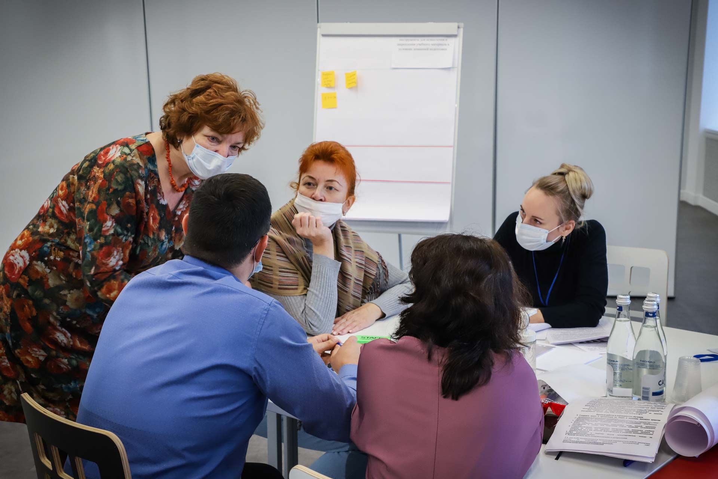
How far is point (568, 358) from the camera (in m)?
1.708
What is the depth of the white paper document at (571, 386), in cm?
154.3
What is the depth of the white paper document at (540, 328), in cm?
193.9
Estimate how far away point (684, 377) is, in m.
1.386
